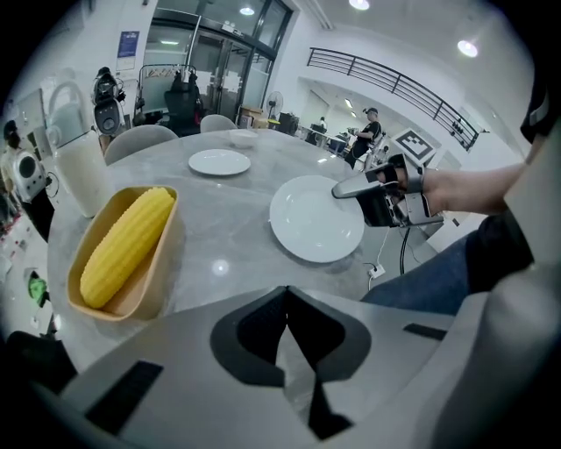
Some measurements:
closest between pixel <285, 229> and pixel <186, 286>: Pixel <186, 286>
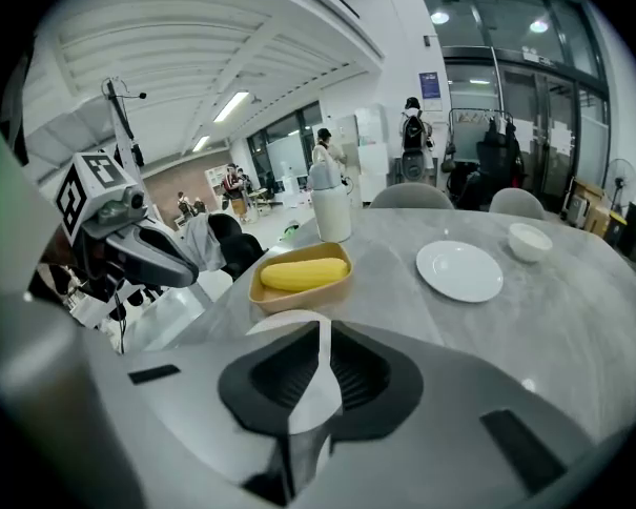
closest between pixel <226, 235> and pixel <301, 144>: Pixel <226, 235>
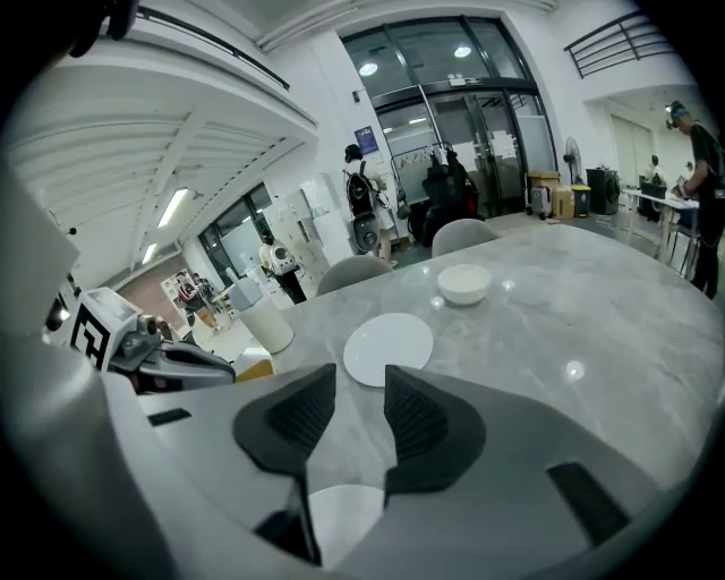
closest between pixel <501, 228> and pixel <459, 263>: Pixel <459, 263>
